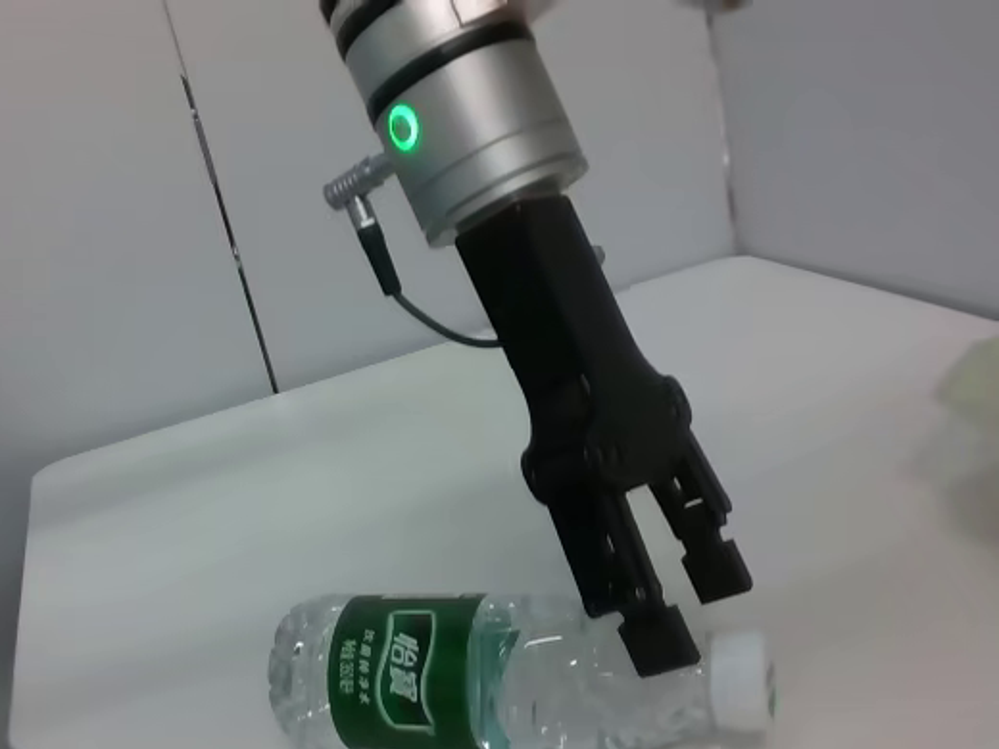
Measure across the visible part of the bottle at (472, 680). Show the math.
Real span ≈ 17.9 cm
Edge pixels: (269, 674), (772, 689)
Span in pixels = √((772 − 269)² + (689 − 674)²) = 503 px
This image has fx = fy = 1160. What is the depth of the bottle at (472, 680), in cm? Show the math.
Distance from the camera = focal length × real span ÷ span in pixels = 1160 × 17.9 ÷ 503 = 41.3 cm
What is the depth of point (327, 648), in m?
0.421
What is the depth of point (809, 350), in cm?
73.6
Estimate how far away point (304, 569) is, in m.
0.612
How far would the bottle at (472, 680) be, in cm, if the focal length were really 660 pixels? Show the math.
Distance from the camera = focal length × real span ÷ span in pixels = 660 × 17.9 ÷ 503 = 23.5 cm
